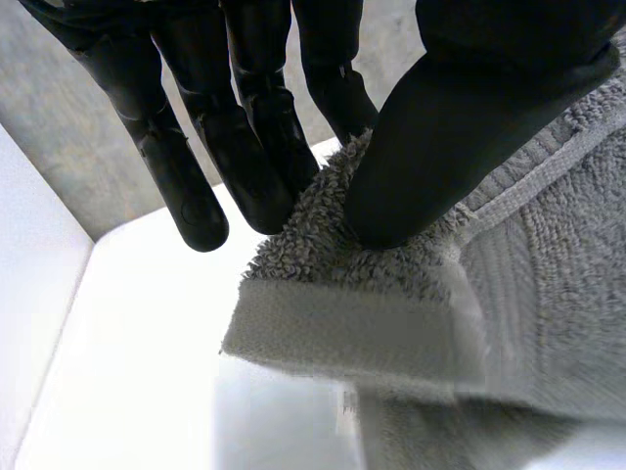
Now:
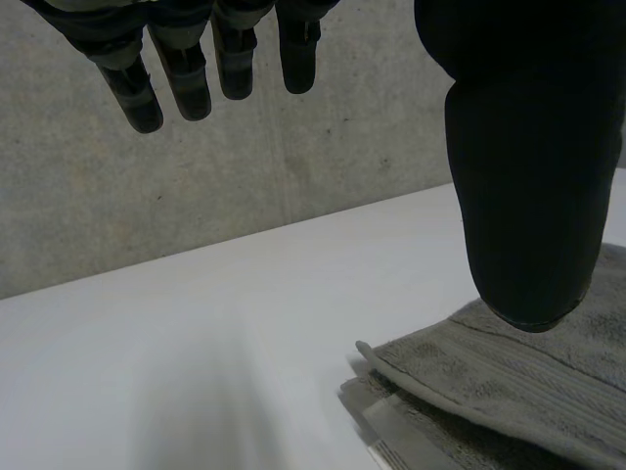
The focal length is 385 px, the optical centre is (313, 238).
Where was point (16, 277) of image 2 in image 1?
[147, 198]
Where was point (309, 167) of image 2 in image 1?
[382, 64]
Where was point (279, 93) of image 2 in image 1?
out of view
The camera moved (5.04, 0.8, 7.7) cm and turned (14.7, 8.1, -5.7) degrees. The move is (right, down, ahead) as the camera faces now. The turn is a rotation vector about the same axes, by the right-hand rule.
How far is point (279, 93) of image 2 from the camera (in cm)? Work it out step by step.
Match in image 1: out of view, so can't triangulate
Depth ≈ 63.7 cm
